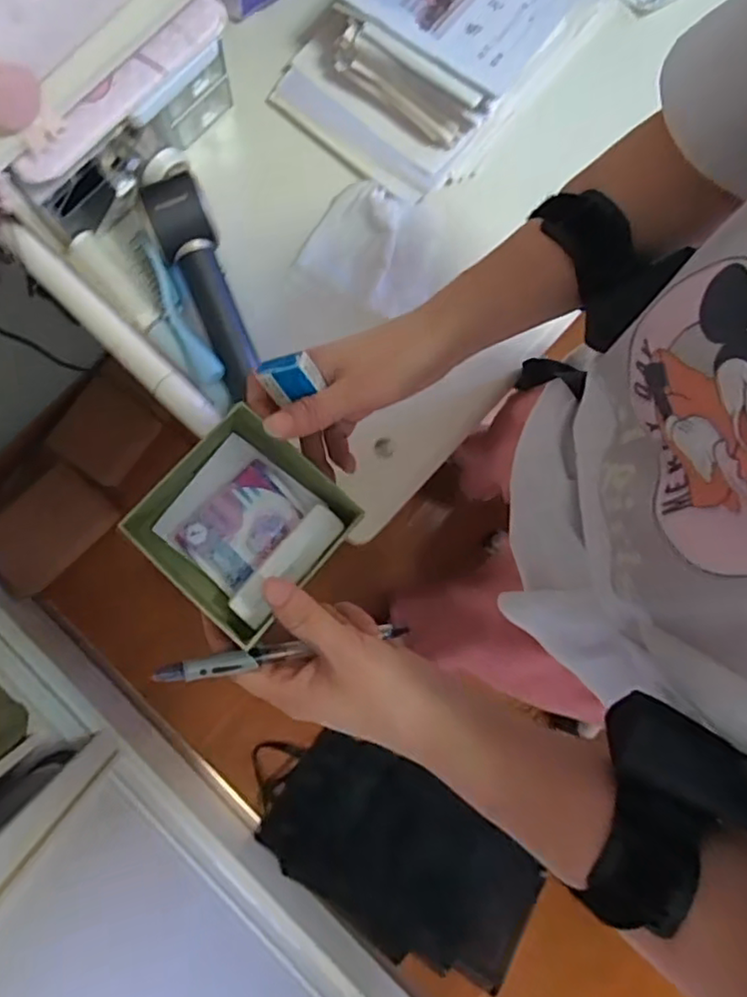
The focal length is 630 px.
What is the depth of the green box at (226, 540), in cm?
37.5
